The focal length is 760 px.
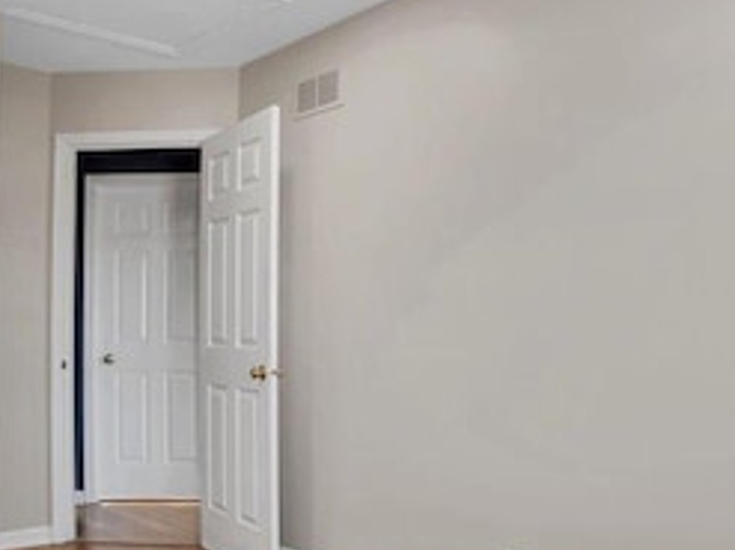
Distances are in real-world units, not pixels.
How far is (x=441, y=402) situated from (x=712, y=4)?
1775mm

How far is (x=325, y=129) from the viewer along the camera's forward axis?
383cm

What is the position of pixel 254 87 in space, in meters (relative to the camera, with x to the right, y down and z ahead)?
(-0.59, -1.02, 4.37)

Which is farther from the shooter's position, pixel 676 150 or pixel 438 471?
pixel 438 471

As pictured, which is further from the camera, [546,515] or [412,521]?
[412,521]

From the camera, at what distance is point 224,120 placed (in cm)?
451

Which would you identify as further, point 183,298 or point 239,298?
point 183,298

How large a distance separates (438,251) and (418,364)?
49cm

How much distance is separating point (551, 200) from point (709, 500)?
1.17 metres

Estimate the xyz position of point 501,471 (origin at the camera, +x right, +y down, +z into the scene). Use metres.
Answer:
(0.53, 0.77, 2.88)

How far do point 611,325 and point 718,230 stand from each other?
0.48 metres

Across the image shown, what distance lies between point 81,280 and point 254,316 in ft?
6.74

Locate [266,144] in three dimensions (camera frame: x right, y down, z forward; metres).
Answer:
(-0.45, -0.61, 3.72)

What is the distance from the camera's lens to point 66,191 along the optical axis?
4539mm

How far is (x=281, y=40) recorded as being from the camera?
13.3ft

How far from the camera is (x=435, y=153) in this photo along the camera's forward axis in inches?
128

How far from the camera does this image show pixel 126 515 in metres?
5.03

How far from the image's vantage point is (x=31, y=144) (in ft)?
14.8

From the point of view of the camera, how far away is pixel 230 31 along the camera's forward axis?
389 centimetres

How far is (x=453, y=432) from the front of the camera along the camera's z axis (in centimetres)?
308

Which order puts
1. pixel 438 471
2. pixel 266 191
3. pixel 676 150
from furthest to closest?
pixel 266 191
pixel 438 471
pixel 676 150

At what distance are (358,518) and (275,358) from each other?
0.84 metres

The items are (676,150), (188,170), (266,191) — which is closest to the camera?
(676,150)
